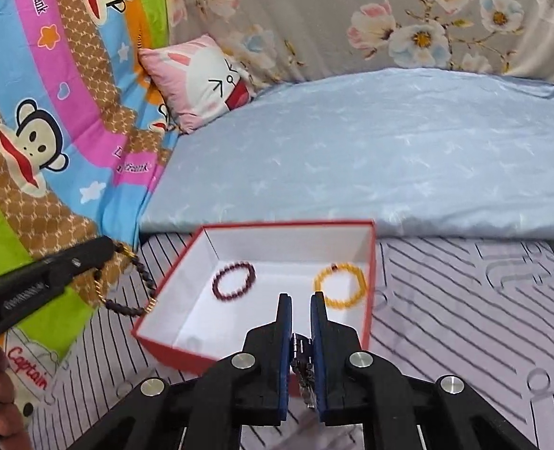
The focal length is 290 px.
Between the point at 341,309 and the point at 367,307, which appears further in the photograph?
the point at 341,309

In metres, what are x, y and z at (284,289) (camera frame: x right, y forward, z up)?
(0.008, 0.354, -0.079)

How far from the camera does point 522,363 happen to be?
183mm

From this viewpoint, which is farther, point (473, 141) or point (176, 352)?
point (473, 141)

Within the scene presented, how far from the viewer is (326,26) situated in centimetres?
85.9

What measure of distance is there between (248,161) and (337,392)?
0.57 metres

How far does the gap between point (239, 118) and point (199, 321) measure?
700 mm

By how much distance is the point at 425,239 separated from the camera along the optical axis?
353mm

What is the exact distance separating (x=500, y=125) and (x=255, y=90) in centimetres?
91.2

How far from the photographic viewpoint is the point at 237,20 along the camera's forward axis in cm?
91.9

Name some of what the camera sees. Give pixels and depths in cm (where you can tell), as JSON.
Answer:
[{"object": "metal watch", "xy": [303, 368]}, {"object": "yellow bracelet", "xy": [341, 288]}, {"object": "maroon bracelet", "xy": [234, 280]}, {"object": "red box", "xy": [252, 228], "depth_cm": 37.3}]

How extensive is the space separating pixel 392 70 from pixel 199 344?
40.96 inches

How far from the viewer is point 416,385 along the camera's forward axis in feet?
0.19

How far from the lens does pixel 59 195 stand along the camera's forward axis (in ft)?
1.56

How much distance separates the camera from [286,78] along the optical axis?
3.497ft

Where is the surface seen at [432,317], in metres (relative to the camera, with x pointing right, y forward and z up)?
(0.159, 0.263, -0.095)

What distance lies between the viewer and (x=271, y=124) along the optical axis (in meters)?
0.76

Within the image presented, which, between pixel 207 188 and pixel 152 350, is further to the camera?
pixel 207 188
